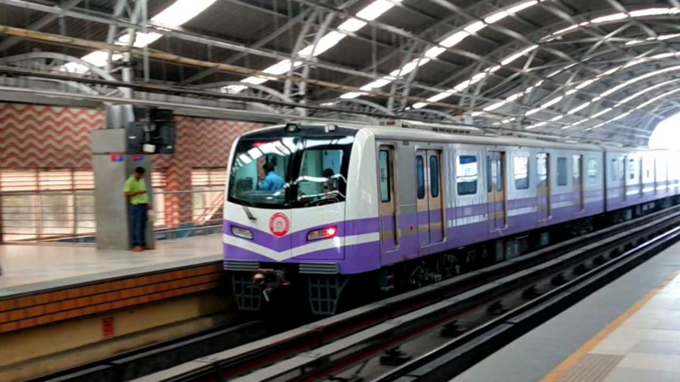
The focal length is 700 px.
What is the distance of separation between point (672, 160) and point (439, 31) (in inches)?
512

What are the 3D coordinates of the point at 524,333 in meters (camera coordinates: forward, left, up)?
(9.38, -2.45, -1.90)

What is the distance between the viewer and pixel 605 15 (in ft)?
98.1

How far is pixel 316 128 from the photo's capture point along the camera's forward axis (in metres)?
9.88

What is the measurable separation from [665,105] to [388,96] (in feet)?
180

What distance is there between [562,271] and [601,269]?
0.81 m

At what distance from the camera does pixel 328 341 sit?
27.5 ft

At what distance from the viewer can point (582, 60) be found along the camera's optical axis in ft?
122

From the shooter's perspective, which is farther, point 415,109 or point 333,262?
point 415,109

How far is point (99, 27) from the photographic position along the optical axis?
64.1ft

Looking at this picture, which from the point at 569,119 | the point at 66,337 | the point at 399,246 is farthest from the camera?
the point at 569,119

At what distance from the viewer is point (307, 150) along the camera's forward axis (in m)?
9.80

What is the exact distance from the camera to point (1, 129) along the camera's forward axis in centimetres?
1972

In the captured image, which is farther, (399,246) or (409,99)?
(409,99)

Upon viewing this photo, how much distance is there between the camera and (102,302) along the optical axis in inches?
348

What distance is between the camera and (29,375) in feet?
26.6

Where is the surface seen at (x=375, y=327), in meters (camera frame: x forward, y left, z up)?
(8.18, -0.42, -1.58)

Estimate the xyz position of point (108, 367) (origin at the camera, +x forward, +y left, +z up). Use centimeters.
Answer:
(816, 268, -205)

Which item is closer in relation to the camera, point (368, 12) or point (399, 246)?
point (399, 246)

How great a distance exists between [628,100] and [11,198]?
49118mm

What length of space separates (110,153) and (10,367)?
19.2 feet

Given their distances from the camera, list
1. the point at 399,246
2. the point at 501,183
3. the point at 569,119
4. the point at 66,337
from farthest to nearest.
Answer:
the point at 569,119
the point at 501,183
the point at 399,246
the point at 66,337

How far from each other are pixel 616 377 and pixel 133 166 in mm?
9821
